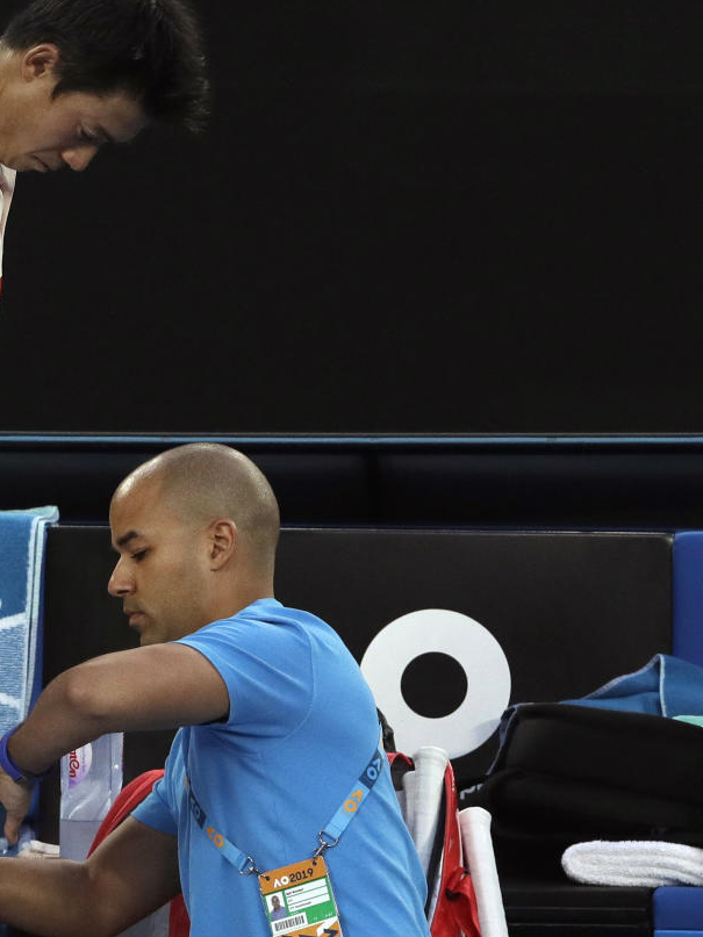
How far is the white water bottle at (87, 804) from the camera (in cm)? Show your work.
Endpoints: (86, 744), (84, 859)
True span ≈ 14.7 cm
Apparent span = √((86 - 84)² + (859 - 744)²) = 115 px
Focal length ≈ 17040 px
Depth = focal length · true span / apparent span = 17040 · 14.7 / 115 = 2178.2 cm
